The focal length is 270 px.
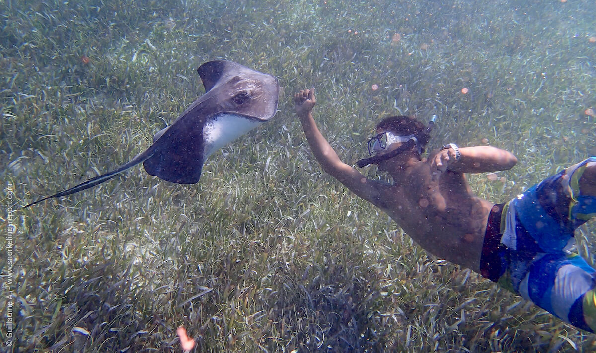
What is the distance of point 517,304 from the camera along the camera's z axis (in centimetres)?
281

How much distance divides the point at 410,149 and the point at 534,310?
2122mm

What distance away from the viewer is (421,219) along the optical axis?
281 centimetres

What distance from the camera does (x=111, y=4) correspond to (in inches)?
260

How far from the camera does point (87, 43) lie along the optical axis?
5.71 m

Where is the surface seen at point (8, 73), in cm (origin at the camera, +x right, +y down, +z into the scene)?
(-524, -186, 488)

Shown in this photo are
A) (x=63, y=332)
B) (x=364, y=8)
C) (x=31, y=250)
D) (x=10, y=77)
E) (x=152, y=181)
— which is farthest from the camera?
(x=364, y=8)

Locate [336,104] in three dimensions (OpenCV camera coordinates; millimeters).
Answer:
(790, -1455, 5469)

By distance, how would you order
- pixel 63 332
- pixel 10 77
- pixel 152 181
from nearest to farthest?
pixel 63 332 < pixel 152 181 < pixel 10 77

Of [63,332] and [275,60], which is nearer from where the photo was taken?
[63,332]

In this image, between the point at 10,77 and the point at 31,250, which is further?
the point at 10,77

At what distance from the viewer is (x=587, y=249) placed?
3.54 metres

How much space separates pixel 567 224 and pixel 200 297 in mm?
3503

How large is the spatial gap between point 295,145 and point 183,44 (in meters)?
3.88

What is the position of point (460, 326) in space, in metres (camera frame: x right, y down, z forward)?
(1.69, 1.56, 2.80)

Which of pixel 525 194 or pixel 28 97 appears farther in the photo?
pixel 28 97

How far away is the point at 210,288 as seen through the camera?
2.85 meters

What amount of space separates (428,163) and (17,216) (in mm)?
4697

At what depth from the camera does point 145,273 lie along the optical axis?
2.94 meters

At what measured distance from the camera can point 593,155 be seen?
585 centimetres

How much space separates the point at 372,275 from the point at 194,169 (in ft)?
8.01

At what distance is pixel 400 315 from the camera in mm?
2979

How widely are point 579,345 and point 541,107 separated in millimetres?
6309
